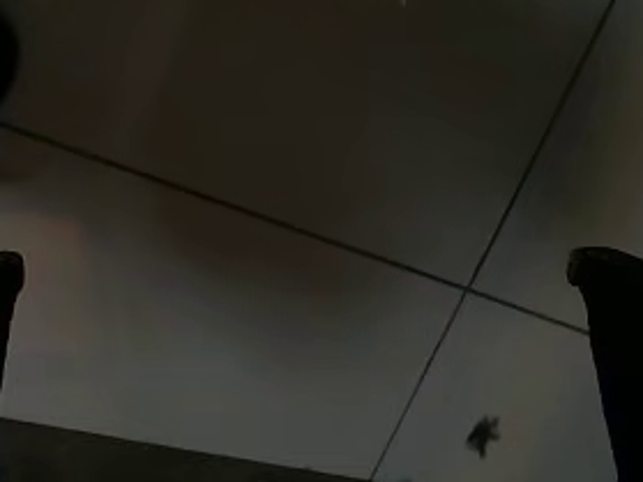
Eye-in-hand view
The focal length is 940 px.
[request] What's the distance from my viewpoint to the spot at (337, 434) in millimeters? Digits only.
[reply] 729
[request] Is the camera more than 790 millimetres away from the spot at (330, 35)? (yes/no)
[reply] No.
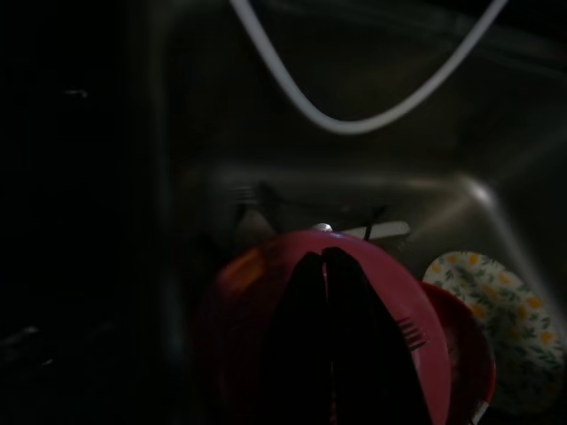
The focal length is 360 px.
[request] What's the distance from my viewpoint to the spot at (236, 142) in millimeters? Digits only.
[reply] 351
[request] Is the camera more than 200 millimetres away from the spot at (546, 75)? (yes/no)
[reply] Yes.
